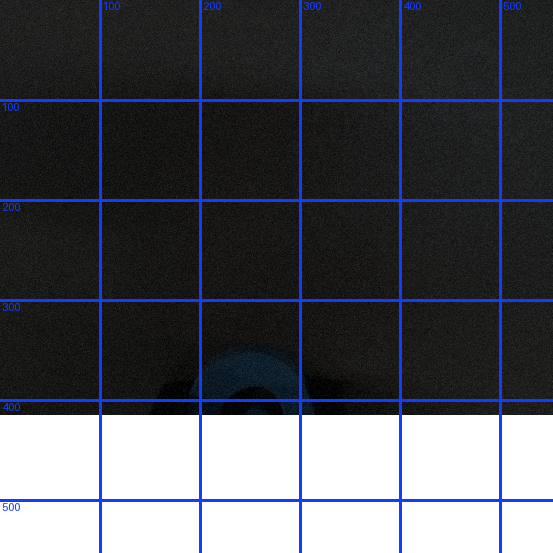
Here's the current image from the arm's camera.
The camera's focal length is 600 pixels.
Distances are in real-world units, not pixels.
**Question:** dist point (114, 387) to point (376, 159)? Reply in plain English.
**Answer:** About 0.089 meters.

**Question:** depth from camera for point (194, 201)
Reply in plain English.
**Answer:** 0.150 meters.

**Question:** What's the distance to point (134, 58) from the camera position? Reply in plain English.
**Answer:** I'd estimate 0.145 meters.

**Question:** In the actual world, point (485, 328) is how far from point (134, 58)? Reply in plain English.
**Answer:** That's roughly 0.110 meters.

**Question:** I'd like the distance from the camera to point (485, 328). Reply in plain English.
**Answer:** About 0.151 meters from the camera.

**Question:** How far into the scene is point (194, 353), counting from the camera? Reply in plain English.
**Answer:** Depth: 0.155 meters.

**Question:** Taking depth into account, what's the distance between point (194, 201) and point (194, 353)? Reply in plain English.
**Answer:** Just about 0.039 meters.

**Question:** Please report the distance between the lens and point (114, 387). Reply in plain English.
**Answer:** Maybe 0.157 meters.

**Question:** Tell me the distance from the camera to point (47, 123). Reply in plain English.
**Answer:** Looks like 0.148 meters.

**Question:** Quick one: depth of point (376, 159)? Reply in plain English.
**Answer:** Depth: 0.147 meters.

